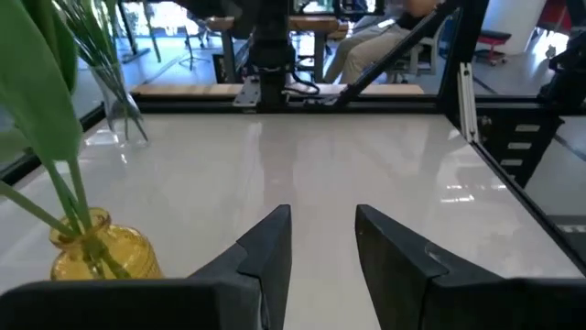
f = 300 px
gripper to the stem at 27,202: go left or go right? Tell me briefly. With the gripper as reference, the stem at 27,202 sits to the left.
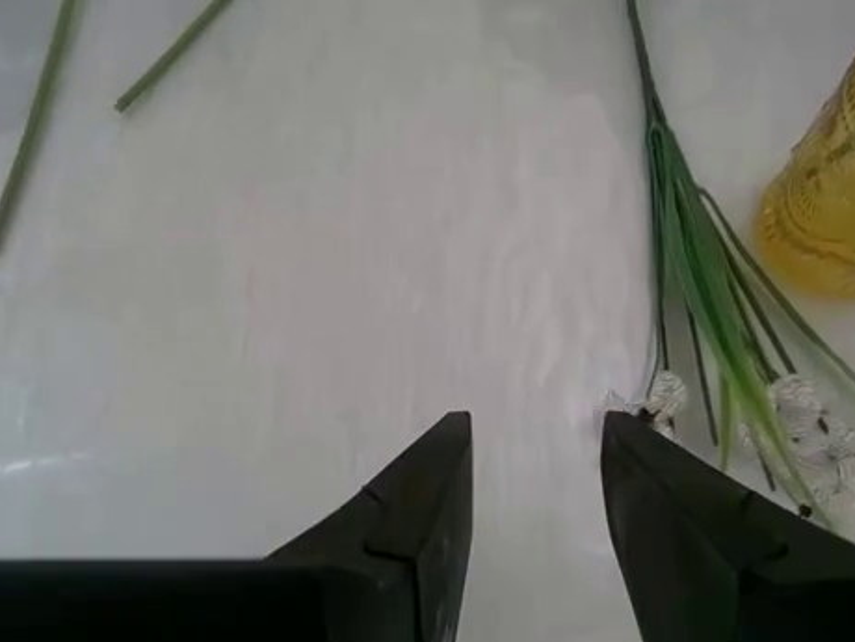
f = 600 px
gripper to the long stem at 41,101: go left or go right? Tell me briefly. With the gripper as reference, the long stem at 41,101 sits to the left.
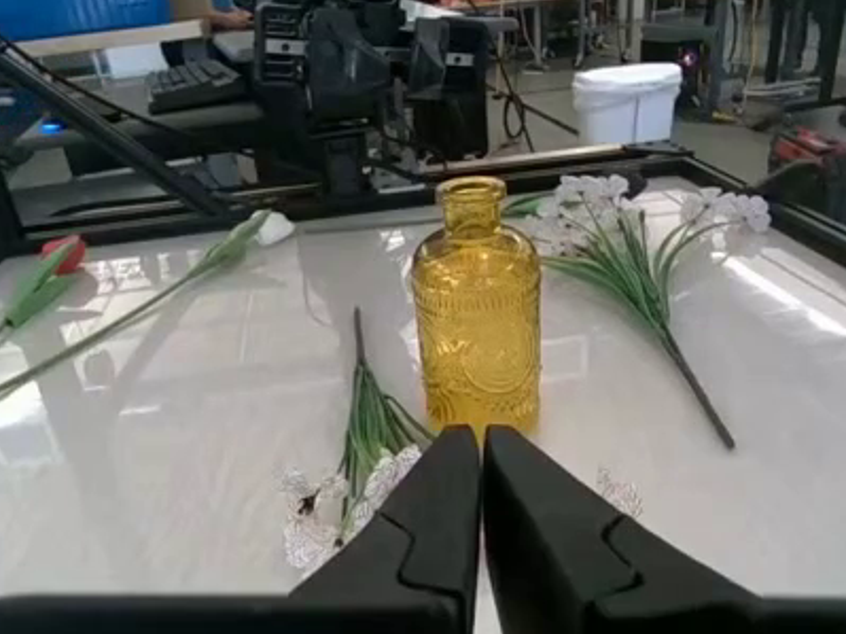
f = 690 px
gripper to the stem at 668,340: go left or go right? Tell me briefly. With the gripper as reference, the stem at 668,340 sits to the right.
